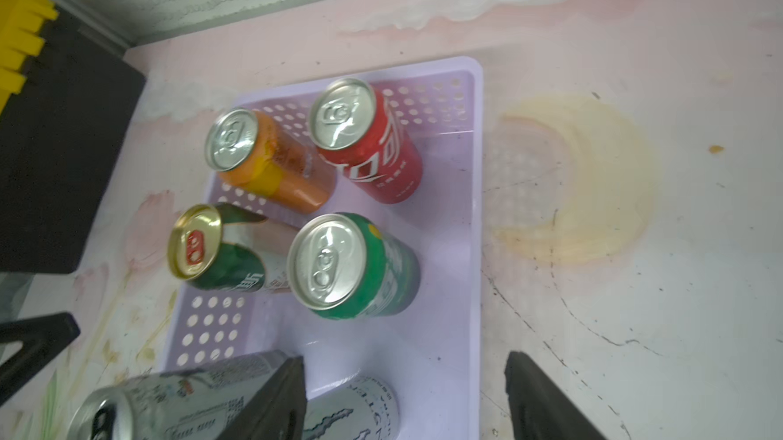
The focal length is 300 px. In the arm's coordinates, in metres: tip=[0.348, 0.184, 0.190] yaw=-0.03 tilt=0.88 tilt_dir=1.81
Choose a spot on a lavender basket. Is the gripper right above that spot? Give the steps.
Lavender basket: pixel (417, 348)
Spot straight below the gripper: (468, 343)
Error right in the image ~ -0.044 m
Error up in the image ~ -0.005 m
Image right, in the arm's axes = (cos(yaw), sin(yaw)) = (cos(-0.03), sin(-0.03)) = (1.000, -0.030)
Image up, in the arm's axes = (-sin(yaw), cos(yaw)) = (0.030, 1.000)
Move = error right * image right + error up * image up = -0.044 * (1.000, -0.030) + (-0.005) * (0.030, 1.000) = (-0.044, -0.004) m
Goal = tip + move = (0.348, 0.184) + (-0.044, -0.004) = (0.304, 0.180) m
Length of the move = sqrt((-0.044)**2 + (-0.004)**2) = 0.044 m
Lined up (within 0.02 m)? 0.044 >= 0.02, so no
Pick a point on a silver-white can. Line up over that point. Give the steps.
Silver-white can: pixel (349, 433)
Spot straight below the gripper: (468, 343)
Error right in the image ~ -0.067 m
Error up in the image ~ -0.046 m
Image right, in the arm's axes = (cos(yaw), sin(yaw)) = (cos(-0.03), sin(-0.03)) = (1.000, -0.030)
Image up, in the arm's axes = (-sin(yaw), cos(yaw)) = (0.030, 1.000)
Move = error right * image right + error up * image up = -0.067 * (1.000, -0.030) + (-0.046) * (0.030, 1.000) = (-0.068, -0.044) m
Goal = tip + move = (0.348, 0.184) + (-0.068, -0.044) = (0.280, 0.140) m
Length of the move = sqrt((-0.068)**2 + (-0.044)**2) = 0.081 m
Lined up already (within 0.02 m)? 0.081 >= 0.02, so no
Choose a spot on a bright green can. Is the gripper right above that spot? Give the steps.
Bright green can: pixel (352, 266)
Spot straight below the gripper: (468, 343)
Error right in the image ~ -0.052 m
Error up in the image ~ 0.042 m
Image right, in the arm's axes = (cos(yaw), sin(yaw)) = (cos(-0.03), sin(-0.03)) = (1.000, -0.030)
Image up, in the arm's axes = (-sin(yaw), cos(yaw)) = (0.030, 1.000)
Move = error right * image right + error up * image up = -0.052 * (1.000, -0.030) + 0.042 * (0.030, 1.000) = (-0.051, 0.044) m
Goal = tip + move = (0.348, 0.184) + (-0.051, 0.044) = (0.297, 0.228) m
Length of the move = sqrt((-0.051)**2 + 0.044**2) = 0.067 m
Lined up (within 0.02 m)? 0.067 >= 0.02, so no
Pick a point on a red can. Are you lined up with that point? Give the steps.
Red can: pixel (361, 139)
Spot straight below the gripper: (468, 343)
Error right in the image ~ -0.050 m
Error up in the image ~ 0.123 m
Image right, in the arm's axes = (cos(yaw), sin(yaw)) = (cos(-0.03), sin(-0.03)) = (1.000, -0.030)
Image up, in the arm's axes = (-sin(yaw), cos(yaw)) = (0.030, 1.000)
Move = error right * image right + error up * image up = -0.050 * (1.000, -0.030) + 0.123 * (0.030, 1.000) = (-0.046, 0.124) m
Goal = tip + move = (0.348, 0.184) + (-0.046, 0.124) = (0.302, 0.308) m
Length of the move = sqrt((-0.046)**2 + 0.124**2) = 0.132 m
Lined up (within 0.02 m)? 0.132 >= 0.02, so no
